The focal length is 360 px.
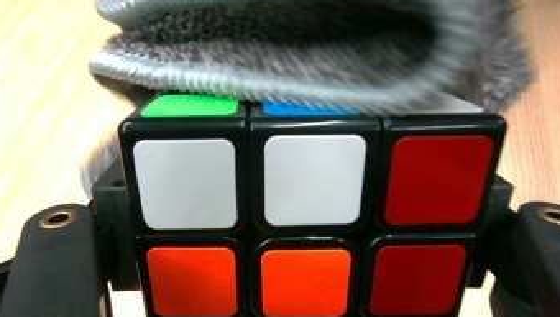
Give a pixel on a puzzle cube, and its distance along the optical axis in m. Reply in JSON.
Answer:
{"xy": [311, 224], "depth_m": 0.066}

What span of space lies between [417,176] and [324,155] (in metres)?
0.02

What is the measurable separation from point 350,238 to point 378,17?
5.3 cm

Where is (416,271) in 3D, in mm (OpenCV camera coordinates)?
(26, 22, 69)

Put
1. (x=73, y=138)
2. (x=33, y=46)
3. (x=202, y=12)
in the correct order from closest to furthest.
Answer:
(x=202, y=12)
(x=73, y=138)
(x=33, y=46)

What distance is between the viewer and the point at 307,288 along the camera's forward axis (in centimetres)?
7.0

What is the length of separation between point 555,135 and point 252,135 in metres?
0.20

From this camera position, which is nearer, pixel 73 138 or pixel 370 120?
pixel 370 120

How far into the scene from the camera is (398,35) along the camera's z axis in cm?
8.3

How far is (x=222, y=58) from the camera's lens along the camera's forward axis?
0.08 metres

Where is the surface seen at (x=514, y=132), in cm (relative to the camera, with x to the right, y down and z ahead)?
(12.8, -1.4, 20.0)

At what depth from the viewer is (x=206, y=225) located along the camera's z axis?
0.07 m

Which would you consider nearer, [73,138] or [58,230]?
[58,230]

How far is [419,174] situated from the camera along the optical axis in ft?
0.21

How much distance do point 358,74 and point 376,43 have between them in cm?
1.2

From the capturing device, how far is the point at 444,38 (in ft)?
0.24

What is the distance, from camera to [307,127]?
60mm

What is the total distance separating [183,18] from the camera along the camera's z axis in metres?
0.09
